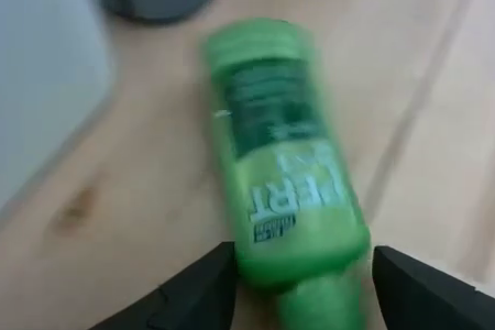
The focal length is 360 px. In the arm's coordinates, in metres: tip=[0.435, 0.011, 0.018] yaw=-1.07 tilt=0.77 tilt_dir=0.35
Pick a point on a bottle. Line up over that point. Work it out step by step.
Bottle: at (287, 184)
Spot straight below the gripper: (306, 258)
Offset right in the image ≈ -0.010 m
Offset up in the image ≈ 0.012 m
Image right, in the arm's axes = (cos(yaw), sin(yaw)) = (cos(-1.07), sin(-1.07)) = (0.480, -0.877)
Image up, in the arm's axes = (-sin(yaw), cos(yaw)) = (0.877, 0.480)
Move = offset right × image right + offset up × image up = -0.010 × (0.480, -0.877) + 0.012 × (0.877, 0.480) = (0.006, 0.015) m
Goal = tip + move = (0.435, 0.011) + (0.006, 0.015) = (0.441, 0.026) m
Length of the move = √(0.006² + 0.015²) = 0.016 m
Lined up before moving (within 0.02 m)? 0.016 < 0.02, so yes
